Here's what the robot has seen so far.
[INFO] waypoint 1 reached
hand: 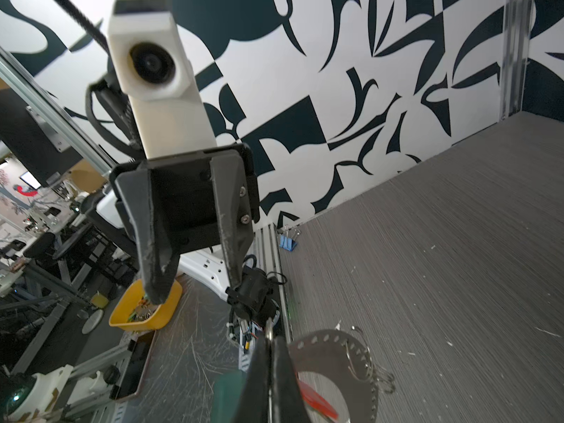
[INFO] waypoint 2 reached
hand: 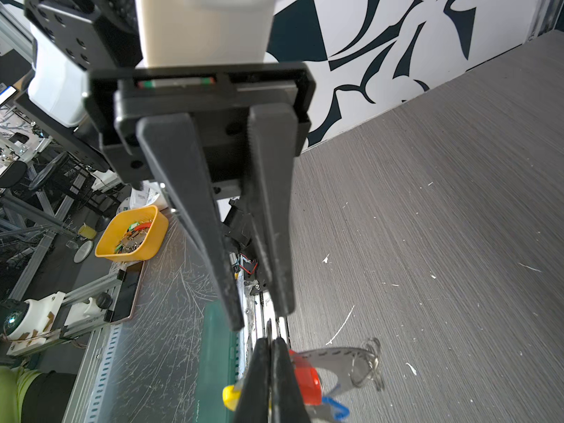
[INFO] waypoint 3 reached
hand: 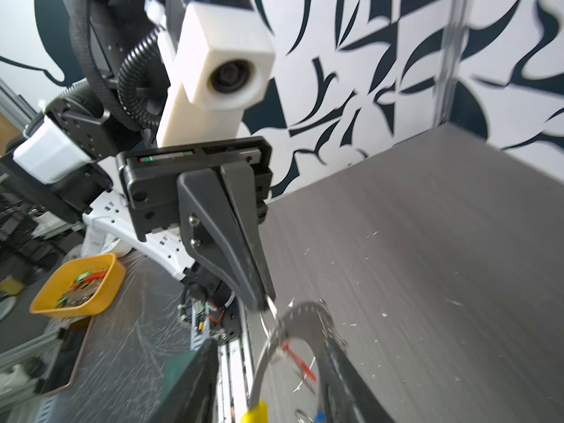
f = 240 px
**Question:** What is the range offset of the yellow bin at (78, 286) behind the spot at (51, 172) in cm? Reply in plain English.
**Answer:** Measured from the camera, the yellow bin at (78, 286) sits behind the spot at (51, 172) by 38.3 centimeters.

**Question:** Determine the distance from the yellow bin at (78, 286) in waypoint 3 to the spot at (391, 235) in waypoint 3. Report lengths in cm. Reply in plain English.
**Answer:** The Euclidean distance from the yellow bin at (78, 286) in waypoint 3 to the spot at (391, 235) in waypoint 3 measures 90.9 centimeters.

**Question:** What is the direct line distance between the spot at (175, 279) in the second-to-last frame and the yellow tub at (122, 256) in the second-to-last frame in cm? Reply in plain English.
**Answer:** Measured in 3D, the distance from the spot at (175, 279) in the second-to-last frame to the yellow tub at (122, 256) in the second-to-last frame is 20.7 centimeters.

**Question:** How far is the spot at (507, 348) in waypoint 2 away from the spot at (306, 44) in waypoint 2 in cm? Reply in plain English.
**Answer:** The vector from the spot at (507, 348) in waypoint 2 to the spot at (306, 44) in waypoint 2 has a length of 62.2 centimeters.

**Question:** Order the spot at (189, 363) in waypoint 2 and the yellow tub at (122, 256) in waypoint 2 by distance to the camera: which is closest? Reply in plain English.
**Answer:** Of the spot at (189, 363) in waypoint 2 and the yellow tub at (122, 256) in waypoint 2, the lower depth value goes to the spot at (189, 363) in waypoint 2.

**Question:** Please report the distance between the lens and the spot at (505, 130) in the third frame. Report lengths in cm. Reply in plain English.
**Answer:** Looking through the camera, the spot at (505, 130) in the third frame is about 62.5 centimeters away.

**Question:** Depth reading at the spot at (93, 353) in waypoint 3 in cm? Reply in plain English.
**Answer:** In camera coordinates, the spot at (93, 353) in waypoint 3 has a depth of 54.6 centimeters.

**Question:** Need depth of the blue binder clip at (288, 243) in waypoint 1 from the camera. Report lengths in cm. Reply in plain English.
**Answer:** The distance from the camera to the blue binder clip at (288, 243) in waypoint 1 is 69.1 centimeters.

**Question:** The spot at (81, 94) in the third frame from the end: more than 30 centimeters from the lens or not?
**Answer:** Yes

